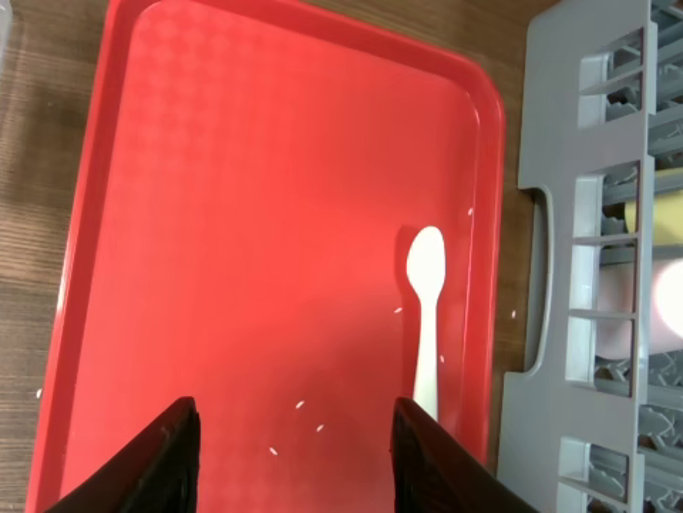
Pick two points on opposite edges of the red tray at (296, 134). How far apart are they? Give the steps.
Real size ≈ 29.8 cm
Edge pixels: (68, 251), (494, 274)
Size in the image = √((494 - 68)² + (274 - 251)²) = 427 px
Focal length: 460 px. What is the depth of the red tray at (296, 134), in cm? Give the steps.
Distance from the camera = focal length · real size / size in the image = 460 · 29.8 / 427 = 32.1 cm
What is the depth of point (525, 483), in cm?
33.7
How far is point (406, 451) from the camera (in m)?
0.08
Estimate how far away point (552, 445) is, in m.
0.32
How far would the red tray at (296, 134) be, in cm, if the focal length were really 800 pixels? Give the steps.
Distance from the camera = focal length · real size / size in the image = 800 · 29.8 / 427 = 55.8 cm
